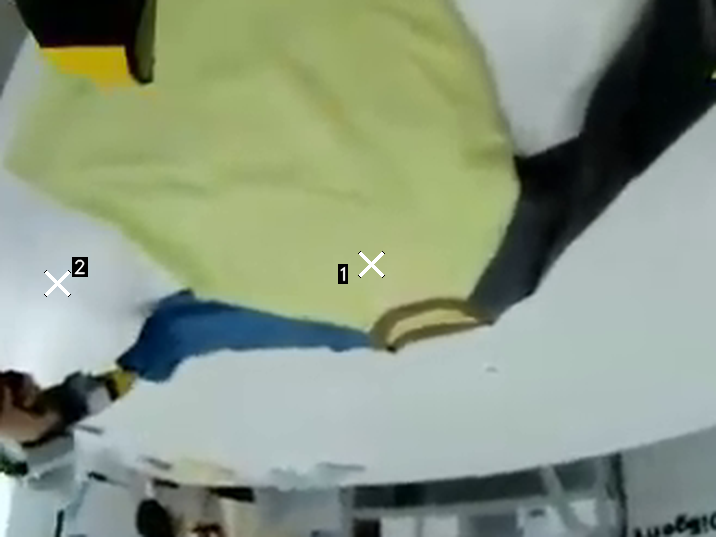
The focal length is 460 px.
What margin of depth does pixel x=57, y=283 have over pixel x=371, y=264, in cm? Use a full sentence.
The front-to-back separation from pixel x=371, y=264 back to pixel x=57, y=283 is 10.3 cm.

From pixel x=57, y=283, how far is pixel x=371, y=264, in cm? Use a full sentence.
The estimated distance from pixel x=371, y=264 to pixel x=57, y=283 is 40.9 cm.

